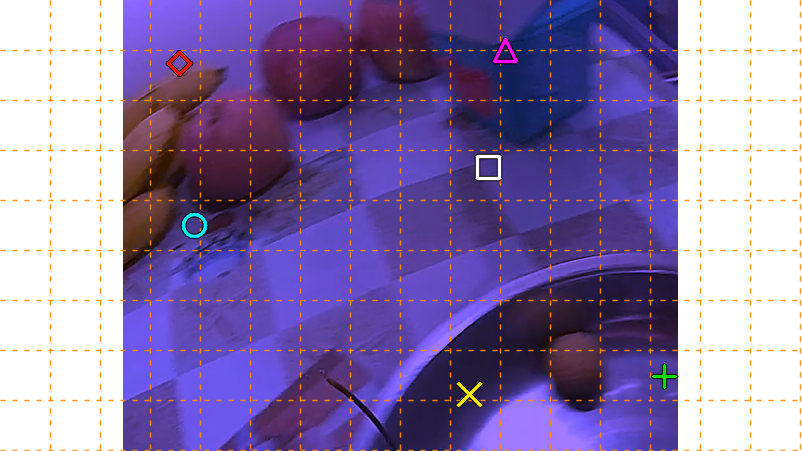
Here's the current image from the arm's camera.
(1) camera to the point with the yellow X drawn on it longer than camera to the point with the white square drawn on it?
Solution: no
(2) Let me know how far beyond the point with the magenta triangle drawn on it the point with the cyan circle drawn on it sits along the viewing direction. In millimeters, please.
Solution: 89
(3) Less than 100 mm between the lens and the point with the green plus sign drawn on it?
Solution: no
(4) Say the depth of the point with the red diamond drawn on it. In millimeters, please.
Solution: 388
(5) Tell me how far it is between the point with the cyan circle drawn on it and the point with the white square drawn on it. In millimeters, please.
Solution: 195
